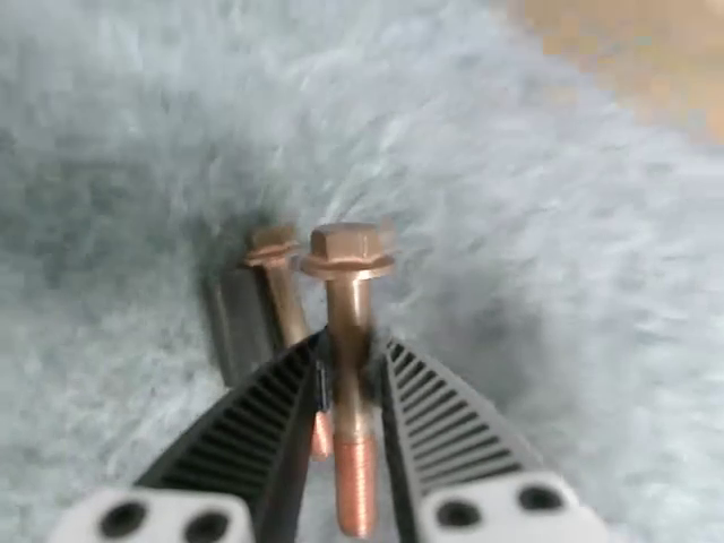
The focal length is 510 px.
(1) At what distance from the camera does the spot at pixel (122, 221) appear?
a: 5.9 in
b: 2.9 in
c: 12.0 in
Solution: a: 5.9 in
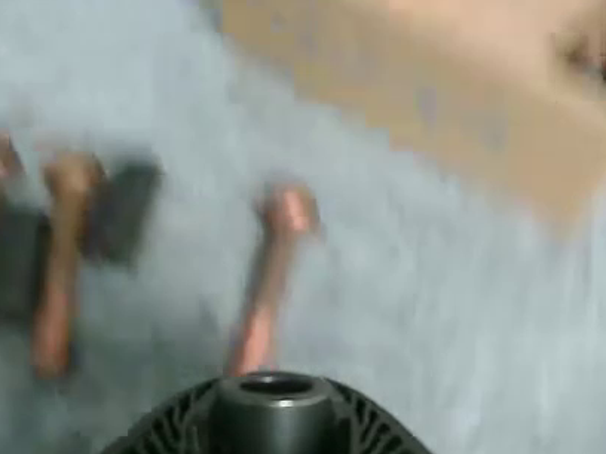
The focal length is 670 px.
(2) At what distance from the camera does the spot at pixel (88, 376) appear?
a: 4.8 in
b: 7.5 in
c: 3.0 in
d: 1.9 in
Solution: b: 7.5 in
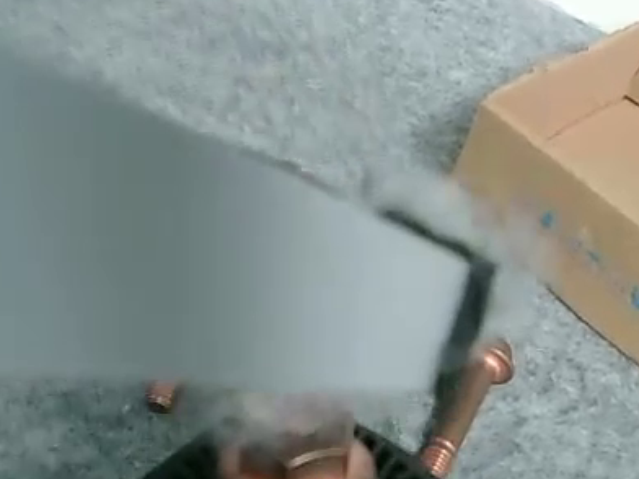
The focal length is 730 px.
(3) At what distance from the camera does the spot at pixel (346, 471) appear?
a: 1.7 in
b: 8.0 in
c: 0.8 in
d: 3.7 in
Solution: d: 3.7 in
